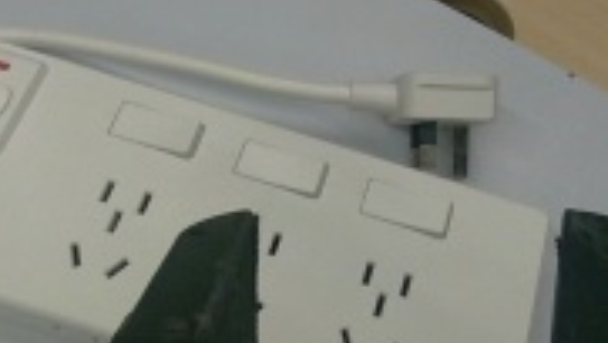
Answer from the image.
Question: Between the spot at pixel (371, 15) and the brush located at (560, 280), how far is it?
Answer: Not in view.

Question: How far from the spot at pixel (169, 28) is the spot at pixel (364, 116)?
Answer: 3.4 in.

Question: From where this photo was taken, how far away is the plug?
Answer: 10.0 in.

